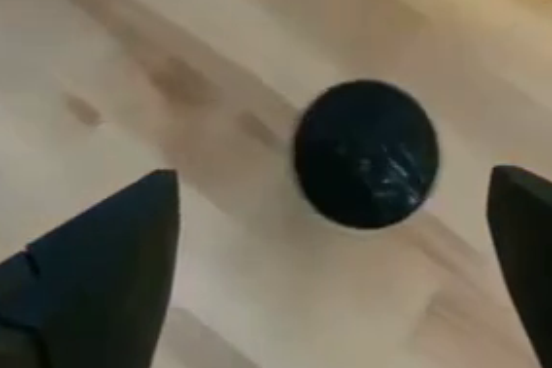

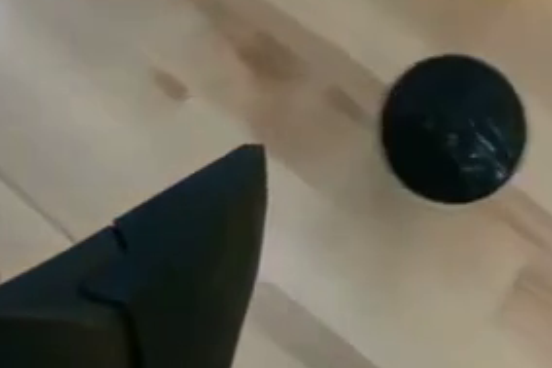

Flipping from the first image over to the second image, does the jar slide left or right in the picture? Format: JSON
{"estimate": "right"}
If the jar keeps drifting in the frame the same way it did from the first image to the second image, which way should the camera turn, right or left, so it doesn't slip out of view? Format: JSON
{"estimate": "right"}
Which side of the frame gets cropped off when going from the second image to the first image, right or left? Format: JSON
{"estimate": "left"}
